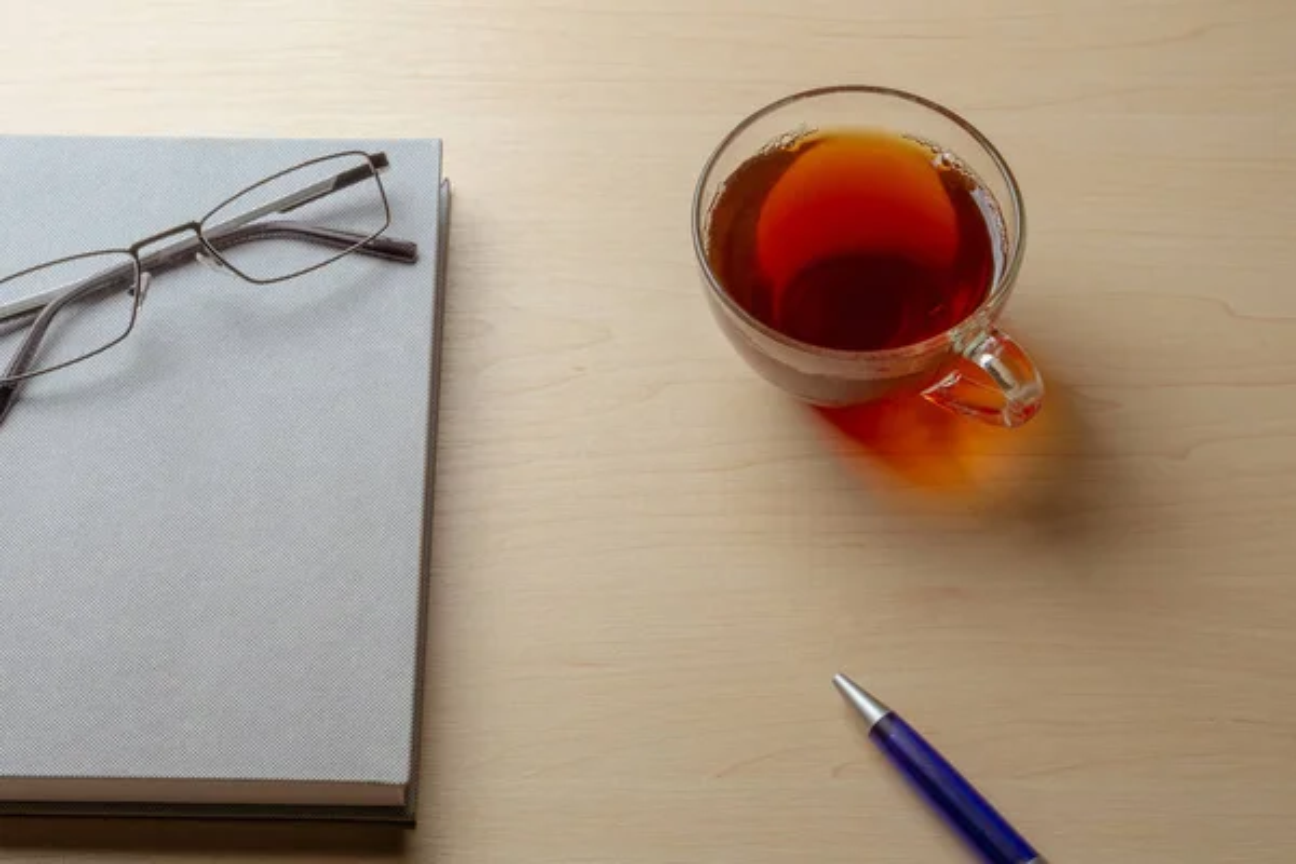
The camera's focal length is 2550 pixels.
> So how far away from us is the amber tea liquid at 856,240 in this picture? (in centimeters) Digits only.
69.4
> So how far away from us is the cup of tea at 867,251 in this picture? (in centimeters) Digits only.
69.3
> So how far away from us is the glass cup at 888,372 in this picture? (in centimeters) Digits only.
65.9
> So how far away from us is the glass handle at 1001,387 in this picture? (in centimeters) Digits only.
66.8
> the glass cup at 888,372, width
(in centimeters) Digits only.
8.5
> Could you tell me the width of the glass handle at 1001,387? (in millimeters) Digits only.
31
